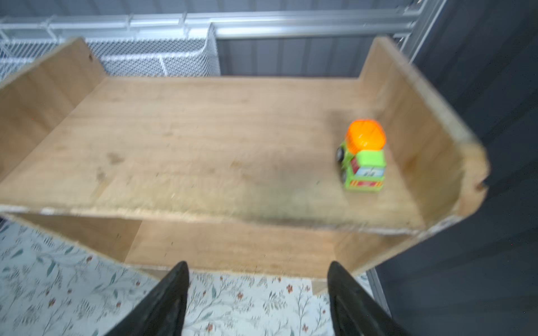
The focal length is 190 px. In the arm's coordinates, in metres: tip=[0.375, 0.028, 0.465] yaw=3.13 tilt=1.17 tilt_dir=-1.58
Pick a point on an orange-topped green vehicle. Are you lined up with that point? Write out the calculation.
Orange-topped green vehicle: at (359, 153)
Spot straight below the gripper: (259, 319)
Gap right in the image ≈ 0.080 m
Gap up in the image ≈ 0.078 m
Image right, in the arm's axes = (cos(yaw), sin(yaw)) = (cos(3.13), sin(3.13)) = (-1.000, 0.012)
Image up, in the arm's axes = (-sin(yaw), cos(yaw)) = (-0.012, -1.000)
Move = gap right · image right + gap up · image up = 0.080 · (-1.000, 0.012) + 0.078 · (-0.012, -1.000) = (-0.081, -0.077) m
Goal = tip + move = (0.375, 0.028) + (-0.081, -0.077) = (0.294, -0.049) m
Distance to move = √((-0.081)² + (-0.077)²) = 0.112 m
Lined up (within 0.02 m)? 0.112 ≥ 0.02, so no
